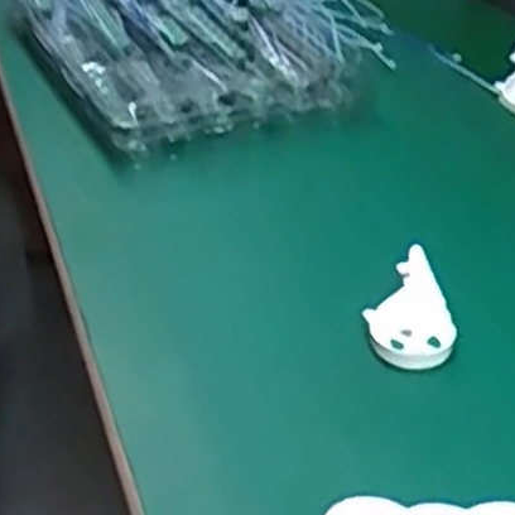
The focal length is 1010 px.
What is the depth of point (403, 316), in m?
0.56
